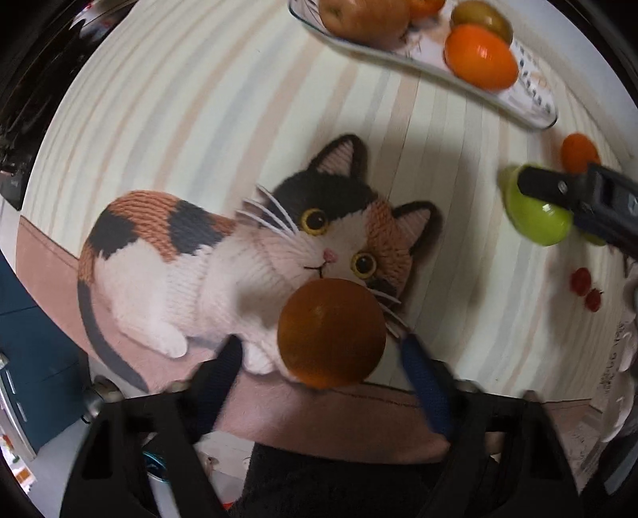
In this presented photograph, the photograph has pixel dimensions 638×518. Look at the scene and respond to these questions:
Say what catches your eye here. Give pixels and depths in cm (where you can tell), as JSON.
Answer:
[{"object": "loose orange", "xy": [331, 332], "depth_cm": 9.5}, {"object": "green fruit", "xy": [534, 223]}]

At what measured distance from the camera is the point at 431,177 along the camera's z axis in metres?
0.142

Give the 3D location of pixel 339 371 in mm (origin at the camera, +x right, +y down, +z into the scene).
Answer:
(8, 43, 98)

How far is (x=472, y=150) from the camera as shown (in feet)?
0.463

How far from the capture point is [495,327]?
14.9 centimetres

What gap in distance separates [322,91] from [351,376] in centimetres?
17.4

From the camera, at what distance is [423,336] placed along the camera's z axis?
0.481ft

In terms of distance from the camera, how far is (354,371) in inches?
3.90

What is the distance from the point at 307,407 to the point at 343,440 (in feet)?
0.138

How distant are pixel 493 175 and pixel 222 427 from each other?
28.2 centimetres

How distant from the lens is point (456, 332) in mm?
147

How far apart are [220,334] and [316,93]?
173 millimetres

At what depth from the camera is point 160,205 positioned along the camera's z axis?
13.7 centimetres

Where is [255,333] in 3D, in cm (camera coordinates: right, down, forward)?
(-4.0, 3.9, 14.3)

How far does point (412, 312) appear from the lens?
14.5cm
